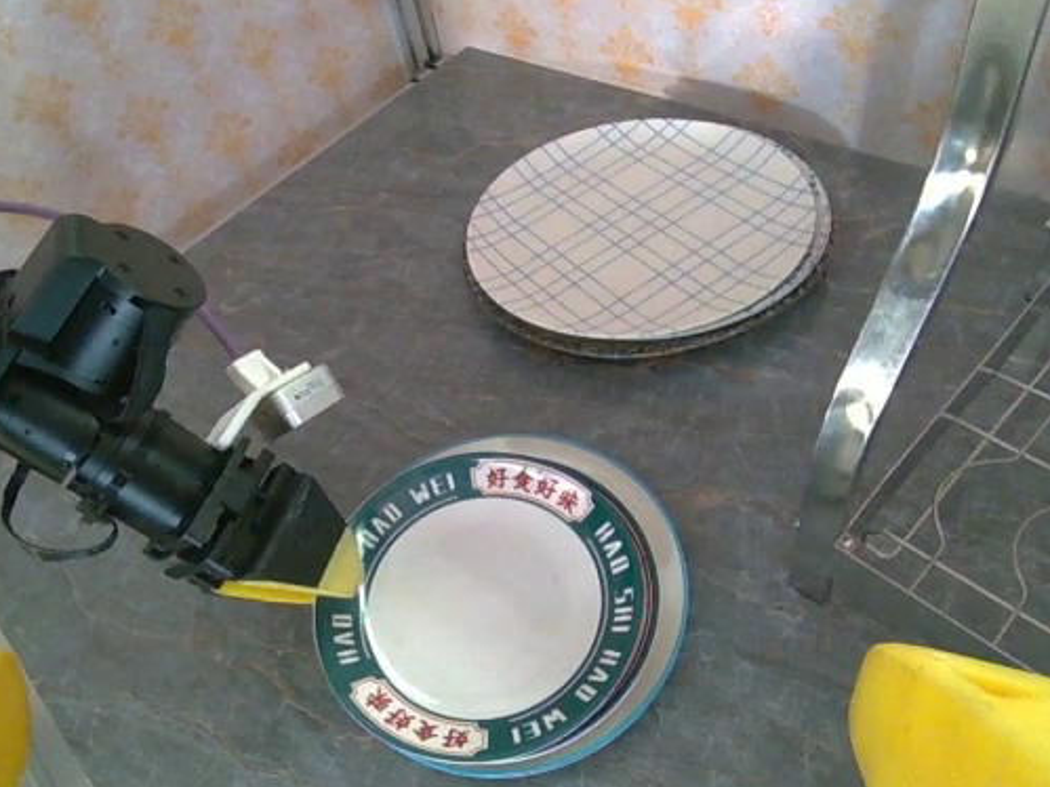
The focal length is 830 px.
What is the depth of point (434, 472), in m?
0.507
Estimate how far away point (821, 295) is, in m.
0.564
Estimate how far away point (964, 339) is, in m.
0.514
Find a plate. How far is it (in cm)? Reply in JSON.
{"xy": [487, 636], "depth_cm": 44.4}
